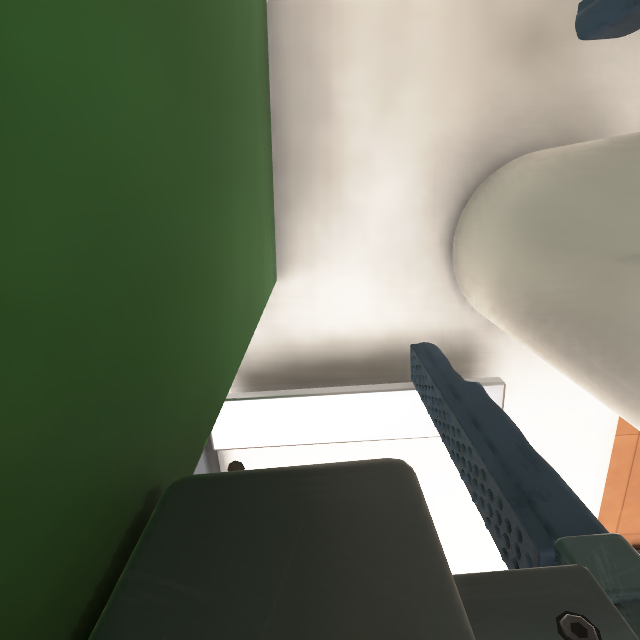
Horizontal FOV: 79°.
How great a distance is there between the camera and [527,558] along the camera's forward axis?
7.3 centimetres

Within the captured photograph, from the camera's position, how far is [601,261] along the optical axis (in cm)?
9.6

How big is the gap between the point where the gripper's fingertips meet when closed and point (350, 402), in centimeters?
3.5

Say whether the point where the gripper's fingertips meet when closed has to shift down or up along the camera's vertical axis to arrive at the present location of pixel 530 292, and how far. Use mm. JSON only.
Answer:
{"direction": "up", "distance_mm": 31}

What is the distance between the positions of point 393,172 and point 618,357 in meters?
0.133

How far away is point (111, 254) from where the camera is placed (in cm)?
3.9

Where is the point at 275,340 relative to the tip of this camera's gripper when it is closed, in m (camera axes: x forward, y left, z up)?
(0.050, 0.023, 0.010)

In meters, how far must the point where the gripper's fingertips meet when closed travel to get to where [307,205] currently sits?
0.084

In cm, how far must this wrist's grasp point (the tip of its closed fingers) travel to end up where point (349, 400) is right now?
3.4

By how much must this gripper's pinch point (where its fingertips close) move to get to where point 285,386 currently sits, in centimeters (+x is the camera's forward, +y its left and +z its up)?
(5.9, 1.9, -1.7)

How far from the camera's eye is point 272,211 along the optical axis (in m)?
0.185

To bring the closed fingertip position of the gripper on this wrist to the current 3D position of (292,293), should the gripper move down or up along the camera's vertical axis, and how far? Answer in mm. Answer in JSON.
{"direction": "up", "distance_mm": 36}

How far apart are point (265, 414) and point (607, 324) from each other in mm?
147

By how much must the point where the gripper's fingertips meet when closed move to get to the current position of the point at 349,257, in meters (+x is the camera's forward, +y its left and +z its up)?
(0.036, -0.017, 0.054)

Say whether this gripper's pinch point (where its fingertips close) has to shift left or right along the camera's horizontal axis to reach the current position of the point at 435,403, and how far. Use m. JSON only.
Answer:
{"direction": "right", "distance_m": 0.040}

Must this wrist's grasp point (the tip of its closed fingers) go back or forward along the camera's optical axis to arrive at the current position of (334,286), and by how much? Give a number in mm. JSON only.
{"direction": "forward", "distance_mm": 41}

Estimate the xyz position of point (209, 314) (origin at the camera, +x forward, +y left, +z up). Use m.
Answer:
(0.074, 0.021, 0.001)

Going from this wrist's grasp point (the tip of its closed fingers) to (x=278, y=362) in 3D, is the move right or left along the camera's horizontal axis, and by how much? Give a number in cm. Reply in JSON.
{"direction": "left", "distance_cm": 2.2}

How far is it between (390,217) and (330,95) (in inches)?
2.48

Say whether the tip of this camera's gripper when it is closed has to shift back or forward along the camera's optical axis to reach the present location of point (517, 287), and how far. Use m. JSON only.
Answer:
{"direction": "back", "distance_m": 0.033}
